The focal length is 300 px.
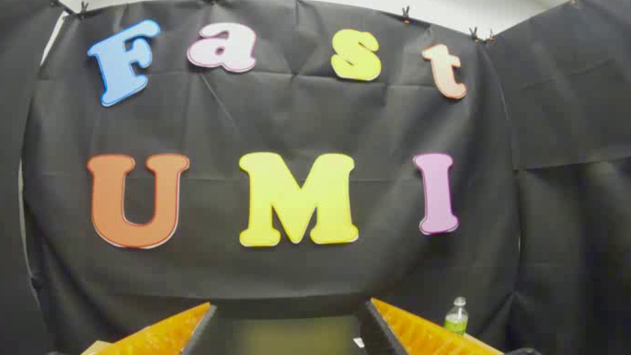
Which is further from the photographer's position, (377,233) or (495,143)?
(495,143)

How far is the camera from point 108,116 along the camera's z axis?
711mm

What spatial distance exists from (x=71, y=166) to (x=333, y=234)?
2.676 ft

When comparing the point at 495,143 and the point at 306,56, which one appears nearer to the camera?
the point at 306,56

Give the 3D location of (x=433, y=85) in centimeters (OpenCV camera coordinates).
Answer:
(46.6, -41.2, 104.3)

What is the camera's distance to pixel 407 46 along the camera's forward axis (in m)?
1.065

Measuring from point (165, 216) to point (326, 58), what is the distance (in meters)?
0.776

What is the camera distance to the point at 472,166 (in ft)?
3.297

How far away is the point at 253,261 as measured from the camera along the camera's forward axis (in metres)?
0.762

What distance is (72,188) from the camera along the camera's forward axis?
2.081 ft

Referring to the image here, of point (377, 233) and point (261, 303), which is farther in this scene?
point (377, 233)

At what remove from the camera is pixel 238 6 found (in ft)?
2.936

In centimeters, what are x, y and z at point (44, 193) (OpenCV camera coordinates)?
(-79.0, 4.2, 58.9)

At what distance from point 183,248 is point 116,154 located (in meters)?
0.366

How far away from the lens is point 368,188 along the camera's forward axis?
0.898 metres

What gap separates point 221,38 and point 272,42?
177 mm

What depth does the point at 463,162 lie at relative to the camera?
0.982m
